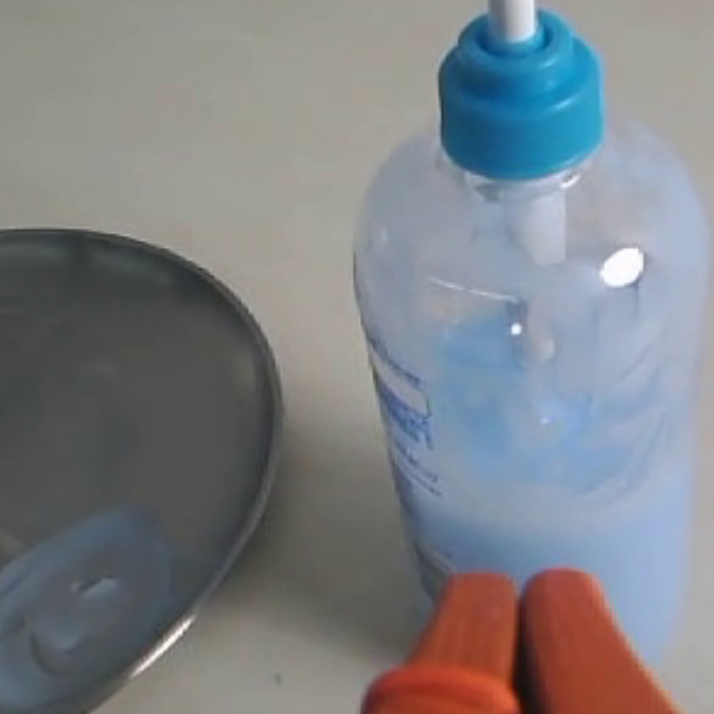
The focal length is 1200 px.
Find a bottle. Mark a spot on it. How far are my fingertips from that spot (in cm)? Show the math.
Where the fingertips would meet: at (519, 668), depth: about 12.0 cm
Bottle: at (532, 242), depth: about 25.8 cm
Forward = object depth - fingertip depth = 25.8 - 12.0 = 13.8 cm
Right of the fingertips: about 0.5 cm
Down from the fingertips: about -5.3 cm
Total distance = sqrt(forward^2 + right^2 + down^2) = sqrt(13.8^2 + 0.5^2 + (-5.3)^2) = 14.8 cm
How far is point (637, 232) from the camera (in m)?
0.266
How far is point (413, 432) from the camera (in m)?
0.295
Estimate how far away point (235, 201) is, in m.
0.569
